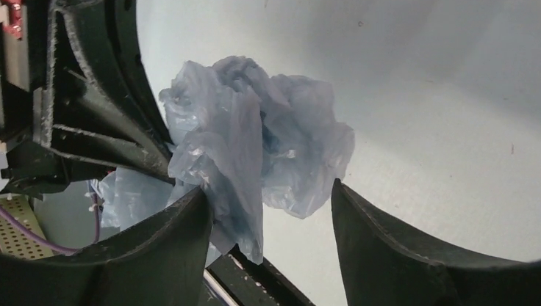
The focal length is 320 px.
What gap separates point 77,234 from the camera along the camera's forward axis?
643mm

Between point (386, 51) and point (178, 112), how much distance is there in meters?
0.17

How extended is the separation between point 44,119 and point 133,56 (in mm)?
60

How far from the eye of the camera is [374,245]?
0.09 meters

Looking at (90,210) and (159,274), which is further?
(90,210)

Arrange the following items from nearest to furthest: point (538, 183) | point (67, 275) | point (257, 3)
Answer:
1. point (67, 275)
2. point (538, 183)
3. point (257, 3)

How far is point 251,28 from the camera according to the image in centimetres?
32.8

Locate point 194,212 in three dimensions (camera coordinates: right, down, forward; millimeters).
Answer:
(-27, 21, 113)

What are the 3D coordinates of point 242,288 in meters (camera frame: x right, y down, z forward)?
(-0.032, 0.156, 0.364)

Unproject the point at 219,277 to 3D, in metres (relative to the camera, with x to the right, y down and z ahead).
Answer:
(-0.062, 0.153, 0.388)

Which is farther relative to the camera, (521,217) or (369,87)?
(369,87)

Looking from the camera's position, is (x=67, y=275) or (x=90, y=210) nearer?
(x=67, y=275)

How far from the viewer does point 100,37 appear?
15.5 cm

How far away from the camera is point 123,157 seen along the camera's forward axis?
20.5cm

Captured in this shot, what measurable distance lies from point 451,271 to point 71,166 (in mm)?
522

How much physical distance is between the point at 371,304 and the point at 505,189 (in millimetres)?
173

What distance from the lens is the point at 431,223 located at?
0.24 metres

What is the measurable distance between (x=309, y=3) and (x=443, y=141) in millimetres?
166

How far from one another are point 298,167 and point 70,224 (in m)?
0.68

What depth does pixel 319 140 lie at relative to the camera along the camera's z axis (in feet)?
0.51

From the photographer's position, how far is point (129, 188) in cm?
20.8

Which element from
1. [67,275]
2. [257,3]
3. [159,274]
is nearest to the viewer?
[67,275]

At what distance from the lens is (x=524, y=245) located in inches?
7.96
